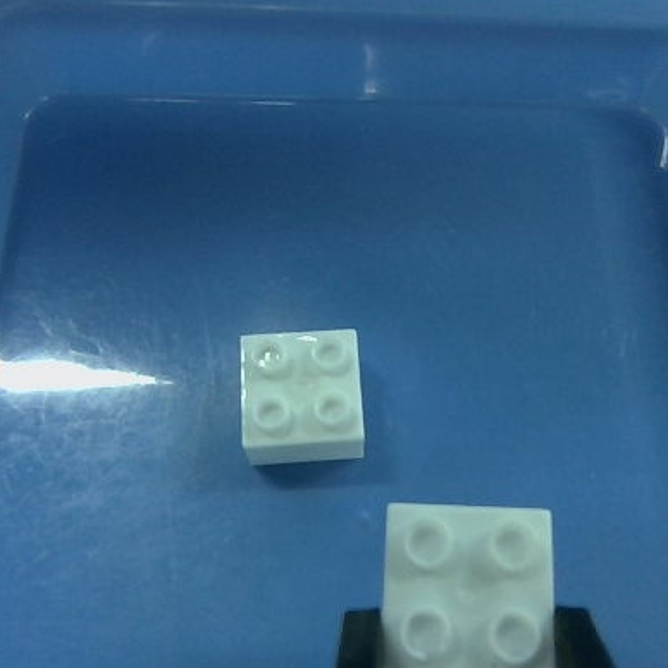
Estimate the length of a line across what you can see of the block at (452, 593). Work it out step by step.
Physical span ≈ 3.1 cm
Edge pixels: (385, 591), (553, 598)
Span in the image = sqrt((553 - 385)^2 + (598 - 591)^2) = 168 px
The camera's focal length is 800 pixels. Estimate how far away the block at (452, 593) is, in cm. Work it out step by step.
Distance = focal length * physical span / span in the image = 800 * 3.1 / 168 = 14.8 cm
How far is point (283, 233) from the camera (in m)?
0.256
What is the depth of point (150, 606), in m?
0.212
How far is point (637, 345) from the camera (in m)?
0.250
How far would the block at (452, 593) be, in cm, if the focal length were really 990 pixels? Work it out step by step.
Distance = focal length * physical span / span in the image = 990 * 3.1 / 168 = 18.3 cm
